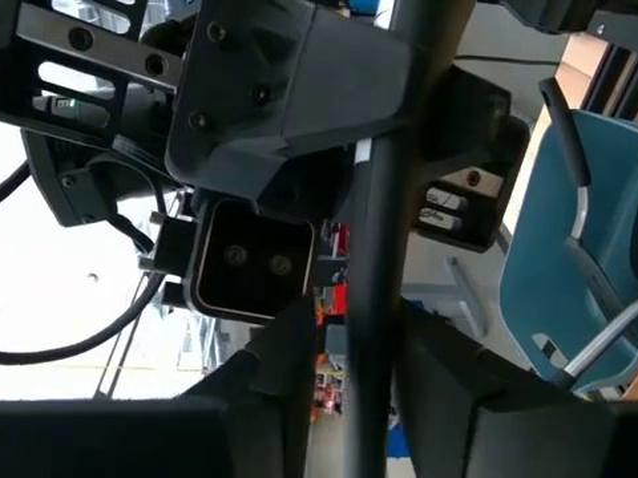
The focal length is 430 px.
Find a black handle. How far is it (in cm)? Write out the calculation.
Pixel: (550, 90)
Opposite edges: (548, 79), (584, 186)
Span in the image = √((584 − 548)² + (186 − 79)²) = 113 px
Physical span ≈ 11.6 cm
Distance = focal length × physical span / span in the image = 430 × 11.6 / 113 = 44.1 cm
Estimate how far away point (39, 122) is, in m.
0.123
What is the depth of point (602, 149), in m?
0.455
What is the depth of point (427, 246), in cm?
369.2
